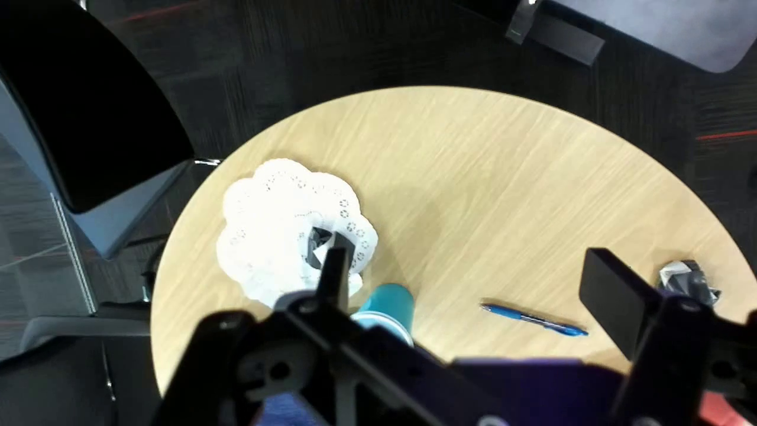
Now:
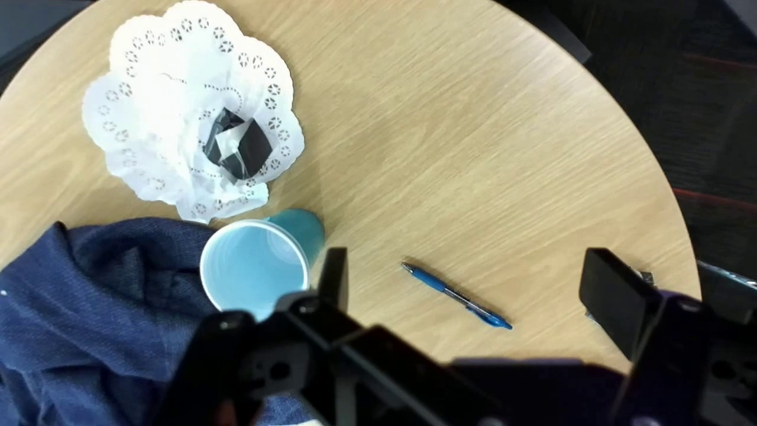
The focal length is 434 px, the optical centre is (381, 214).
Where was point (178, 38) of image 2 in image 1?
[268, 188]
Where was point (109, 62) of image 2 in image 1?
[225, 218]
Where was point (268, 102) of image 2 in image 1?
[342, 213]
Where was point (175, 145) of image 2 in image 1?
[285, 262]
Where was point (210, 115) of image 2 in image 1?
[304, 235]
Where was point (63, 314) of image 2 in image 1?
hidden
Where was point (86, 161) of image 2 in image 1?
[227, 291]
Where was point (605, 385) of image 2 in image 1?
on the gripper
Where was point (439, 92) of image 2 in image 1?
[467, 169]
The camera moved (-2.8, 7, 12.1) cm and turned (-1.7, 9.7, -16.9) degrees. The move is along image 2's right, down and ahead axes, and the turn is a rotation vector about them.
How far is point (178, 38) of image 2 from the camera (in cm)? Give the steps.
In image 1: (268, 188)
Lens distortion: small
Without the rotation = (268, 188) rotated by (1.7, -9.7, 16.9) degrees = (201, 128)
Shift in y = 128 - 38 = 90 px
Pixels from centre = 128 - 214 = -86 px
Depth = (focal length * move down - pixels from centre * move ahead) / shift = (434 * 7 - (-86) * 12.1) / 90 = (3038 - (-1040.6)) / 90 = 4078.6 / 90 = 45.3 cm
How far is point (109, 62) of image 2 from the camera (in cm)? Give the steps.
In image 1: (225, 218)
Lens distortion: small
Without the rotation = (225, 218) rotated by (1.7, -9.7, 16.9) degrees = (145, 144)
Shift in y = 144 - 62 = 82 px
Pixels from centre = 144 - 214 = -70 px
Depth = (focal length * move down - pixels from centre * move ahead) / shift = (434 * 7 - (-70) * 12.1) / 82 = (3038 - (-847)) / 82 = 3885 / 82 = 47.4 cm
